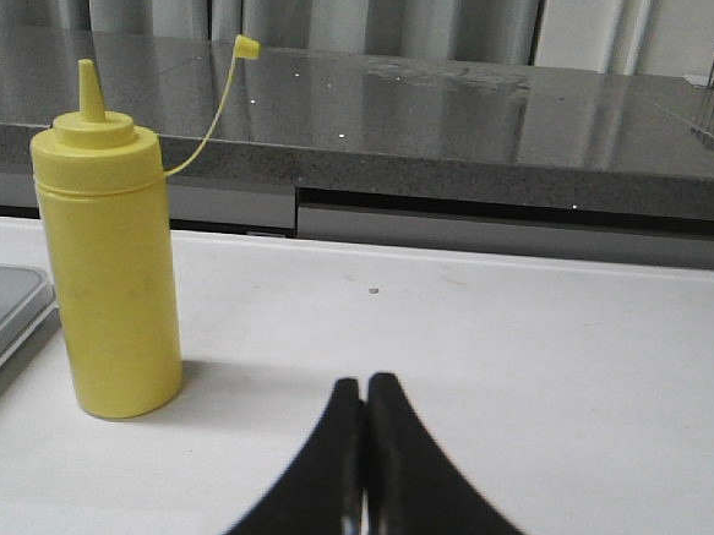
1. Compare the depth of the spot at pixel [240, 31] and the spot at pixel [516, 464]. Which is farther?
spot at pixel [240, 31]
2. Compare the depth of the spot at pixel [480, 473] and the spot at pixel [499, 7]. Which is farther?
spot at pixel [499, 7]
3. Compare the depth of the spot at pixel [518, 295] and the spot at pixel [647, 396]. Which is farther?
spot at pixel [518, 295]
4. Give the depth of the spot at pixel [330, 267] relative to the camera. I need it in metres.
0.552
